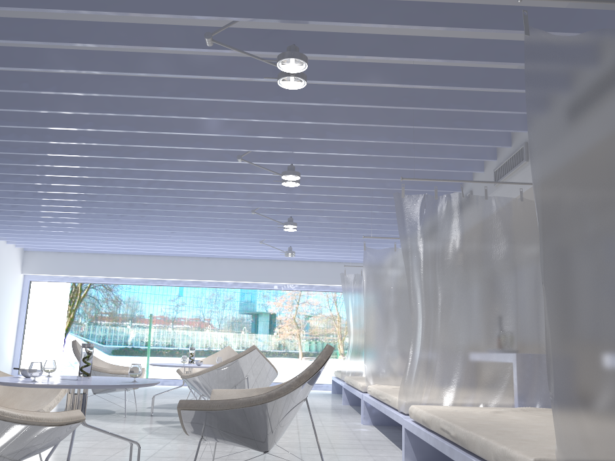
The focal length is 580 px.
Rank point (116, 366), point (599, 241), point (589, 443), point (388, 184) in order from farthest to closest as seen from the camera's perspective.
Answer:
point (116, 366) → point (388, 184) → point (599, 241) → point (589, 443)

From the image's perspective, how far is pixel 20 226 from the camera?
9.19 m

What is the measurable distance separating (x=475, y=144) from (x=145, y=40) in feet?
9.17

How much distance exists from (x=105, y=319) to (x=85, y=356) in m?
10.4

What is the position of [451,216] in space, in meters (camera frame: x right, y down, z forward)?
(1.03, -0.10, 4.17)

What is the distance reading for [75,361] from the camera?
12565 mm

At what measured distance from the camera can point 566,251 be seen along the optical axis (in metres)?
1.89

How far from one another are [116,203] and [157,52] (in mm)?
3240

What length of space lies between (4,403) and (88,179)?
3.49 m

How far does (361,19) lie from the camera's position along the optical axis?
3136 millimetres

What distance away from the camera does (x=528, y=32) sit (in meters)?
2.03

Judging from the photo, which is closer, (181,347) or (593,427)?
(593,427)

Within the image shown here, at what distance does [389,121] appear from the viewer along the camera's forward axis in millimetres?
4518

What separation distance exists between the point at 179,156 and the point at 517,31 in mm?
3336

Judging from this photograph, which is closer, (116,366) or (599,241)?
(599,241)

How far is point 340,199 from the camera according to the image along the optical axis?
691 centimetres

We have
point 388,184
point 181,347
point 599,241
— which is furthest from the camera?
point 181,347

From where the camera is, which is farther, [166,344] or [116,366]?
[166,344]

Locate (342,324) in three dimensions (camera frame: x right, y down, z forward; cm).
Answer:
(77, 209, 1291)

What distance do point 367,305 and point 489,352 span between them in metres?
2.29

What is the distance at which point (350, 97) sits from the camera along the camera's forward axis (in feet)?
13.7

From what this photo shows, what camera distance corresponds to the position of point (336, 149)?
5193 millimetres

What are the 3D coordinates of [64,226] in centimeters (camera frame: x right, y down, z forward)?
(-371, -6, 886)
